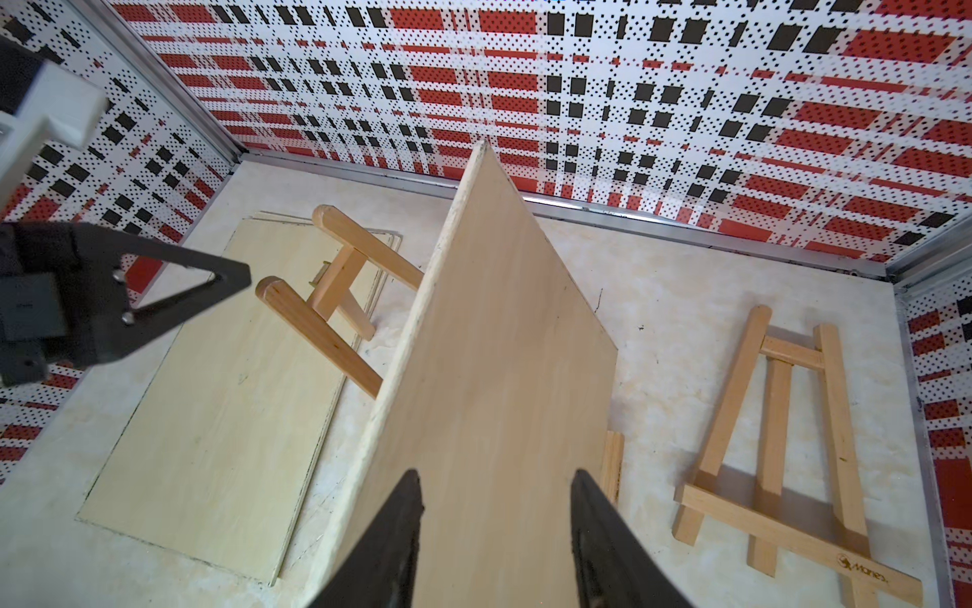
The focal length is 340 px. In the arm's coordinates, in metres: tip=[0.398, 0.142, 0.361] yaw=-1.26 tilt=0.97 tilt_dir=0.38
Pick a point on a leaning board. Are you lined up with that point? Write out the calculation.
Leaning board: at (499, 342)
Where the gripper would land if it went straight down: (512, 496)
Error right in the picture ~ -0.003 m
Error up in the picture ~ 0.076 m
Picture right, in the arm's axes = (cos(yaw), sin(yaw)) = (cos(-1.26), sin(-1.26)) = (0.306, -0.952)
Picture up, in the arm's axes = (-sin(yaw), cos(yaw)) = (0.952, 0.306)
Move = error right * picture right + error up * picture up = -0.003 * (0.306, -0.952) + 0.076 * (0.952, 0.306) = (0.071, 0.026) m
Target = tip + move = (0.398, 0.142) + (0.071, 0.026) = (0.469, 0.168) m
Distance to move = sqrt(0.071**2 + 0.026**2) = 0.076 m
Lined up (within 0.02 m)? 0.076 >= 0.02, so no
